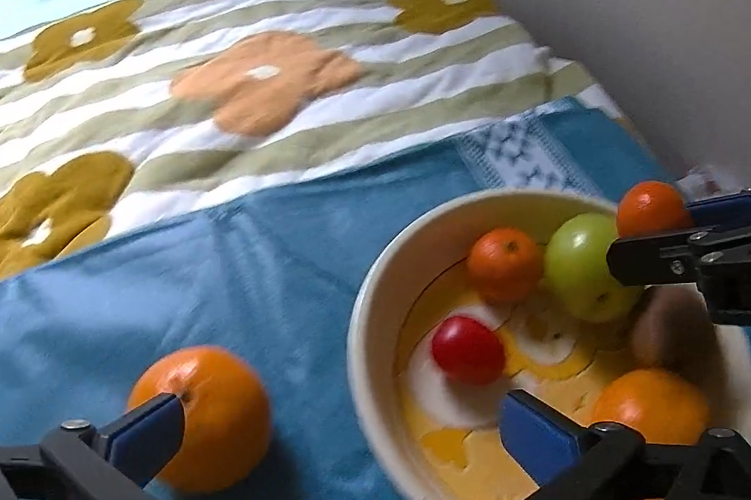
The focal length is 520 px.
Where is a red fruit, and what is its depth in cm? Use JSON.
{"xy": [468, 352], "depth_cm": 21.8}
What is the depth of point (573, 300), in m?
0.228
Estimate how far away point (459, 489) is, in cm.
20.1
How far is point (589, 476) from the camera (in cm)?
7.7
